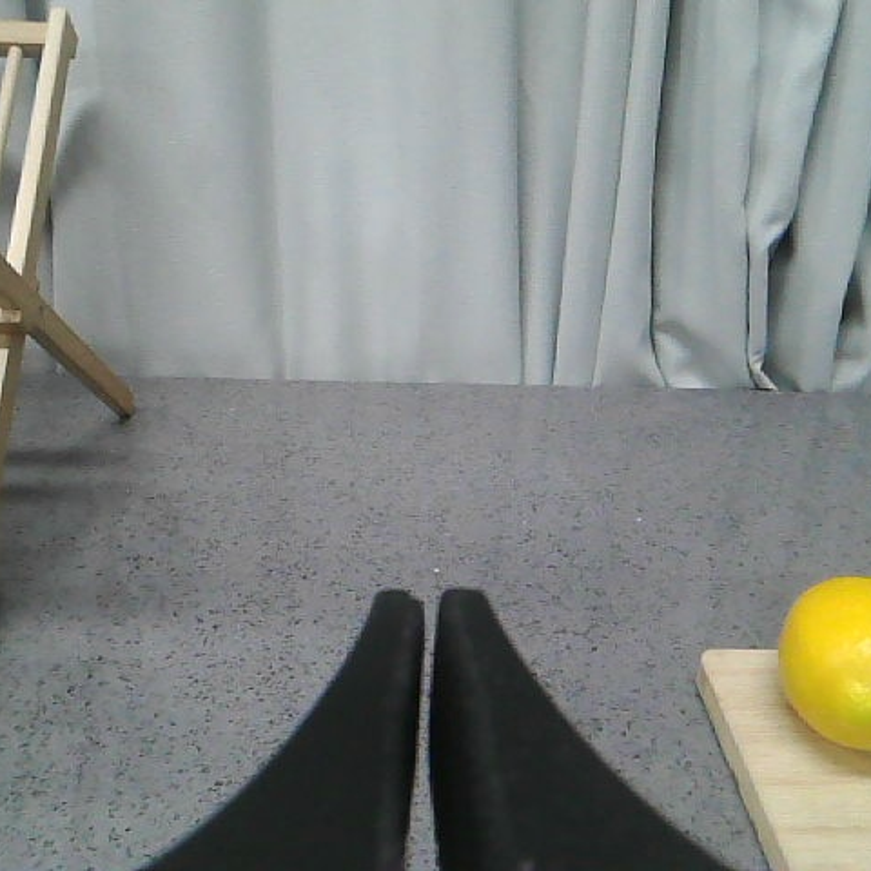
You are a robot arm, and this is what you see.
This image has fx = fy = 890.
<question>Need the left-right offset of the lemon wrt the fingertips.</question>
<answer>Right by 17.0 centimetres.</answer>
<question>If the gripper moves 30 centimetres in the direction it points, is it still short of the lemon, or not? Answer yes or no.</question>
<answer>No.</answer>
